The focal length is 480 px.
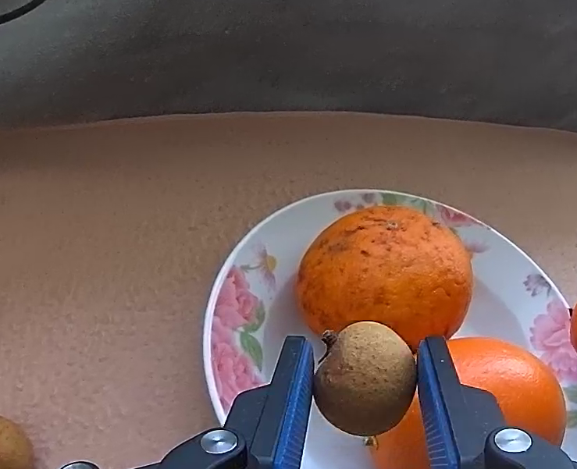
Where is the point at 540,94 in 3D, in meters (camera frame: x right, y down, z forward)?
(0.204, -0.117, 0.344)

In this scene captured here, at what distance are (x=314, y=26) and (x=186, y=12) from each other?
0.240 feet

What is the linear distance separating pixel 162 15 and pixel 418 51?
16.3 cm

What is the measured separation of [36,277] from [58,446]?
0.081m

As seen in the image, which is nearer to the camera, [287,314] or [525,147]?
[287,314]

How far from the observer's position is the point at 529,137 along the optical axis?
36.5 cm

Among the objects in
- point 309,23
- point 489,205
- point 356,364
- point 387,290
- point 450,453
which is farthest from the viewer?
point 489,205

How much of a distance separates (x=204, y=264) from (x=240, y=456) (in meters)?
0.156

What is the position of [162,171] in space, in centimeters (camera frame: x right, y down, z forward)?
(-7.1, -3.4, 26.0)

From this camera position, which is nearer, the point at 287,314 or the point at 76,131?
the point at 287,314

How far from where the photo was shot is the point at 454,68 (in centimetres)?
30.3

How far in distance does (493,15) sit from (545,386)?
239 mm

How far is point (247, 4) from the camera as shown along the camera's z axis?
221 mm

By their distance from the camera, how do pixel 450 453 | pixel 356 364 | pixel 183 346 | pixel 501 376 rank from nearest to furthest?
pixel 450 453 < pixel 356 364 < pixel 501 376 < pixel 183 346

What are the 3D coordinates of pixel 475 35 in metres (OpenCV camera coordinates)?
(0.120, -0.133, 0.282)

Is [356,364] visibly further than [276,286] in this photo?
No

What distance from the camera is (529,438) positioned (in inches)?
2.87

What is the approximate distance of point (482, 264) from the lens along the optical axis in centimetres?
23.9

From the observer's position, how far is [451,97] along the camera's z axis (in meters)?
0.328

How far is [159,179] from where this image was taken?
25.7cm

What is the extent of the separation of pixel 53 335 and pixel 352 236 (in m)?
0.136

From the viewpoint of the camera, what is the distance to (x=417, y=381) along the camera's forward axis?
113 mm

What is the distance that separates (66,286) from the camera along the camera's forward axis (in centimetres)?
20.6
